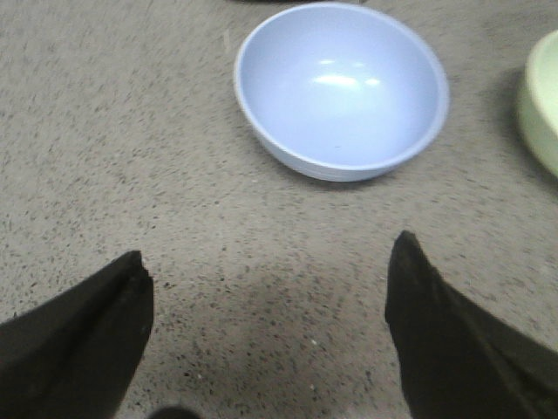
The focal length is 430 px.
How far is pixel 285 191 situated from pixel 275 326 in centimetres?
8.9

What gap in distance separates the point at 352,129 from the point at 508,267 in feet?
0.450

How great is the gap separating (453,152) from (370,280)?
0.121 m

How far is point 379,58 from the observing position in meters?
0.311

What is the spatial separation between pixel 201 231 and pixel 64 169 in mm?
104

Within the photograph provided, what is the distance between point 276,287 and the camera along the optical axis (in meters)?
0.262

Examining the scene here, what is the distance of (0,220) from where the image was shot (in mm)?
271

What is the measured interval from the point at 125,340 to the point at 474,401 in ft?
0.232

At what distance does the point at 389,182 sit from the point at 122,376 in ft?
0.788

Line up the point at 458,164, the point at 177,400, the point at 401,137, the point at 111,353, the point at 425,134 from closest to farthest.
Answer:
the point at 111,353 → the point at 177,400 → the point at 425,134 → the point at 401,137 → the point at 458,164

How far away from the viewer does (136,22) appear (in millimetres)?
356

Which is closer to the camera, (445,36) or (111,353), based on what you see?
(111,353)

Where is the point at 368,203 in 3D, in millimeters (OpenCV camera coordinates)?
(61, 9, 292)

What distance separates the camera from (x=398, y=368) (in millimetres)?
242

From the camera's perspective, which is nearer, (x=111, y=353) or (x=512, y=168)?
(x=111, y=353)

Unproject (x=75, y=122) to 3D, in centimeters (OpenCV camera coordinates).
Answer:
(-14.6, -4.8, 30.7)

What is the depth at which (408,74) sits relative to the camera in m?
0.298

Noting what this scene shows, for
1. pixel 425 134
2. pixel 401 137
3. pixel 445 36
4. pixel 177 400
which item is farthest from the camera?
pixel 445 36

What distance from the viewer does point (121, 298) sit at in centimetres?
9.2

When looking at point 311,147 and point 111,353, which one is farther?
point 311,147

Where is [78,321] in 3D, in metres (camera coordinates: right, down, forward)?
(-0.036, 0.023, 0.077)

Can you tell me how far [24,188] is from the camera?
0.282 meters

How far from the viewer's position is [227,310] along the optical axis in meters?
0.254
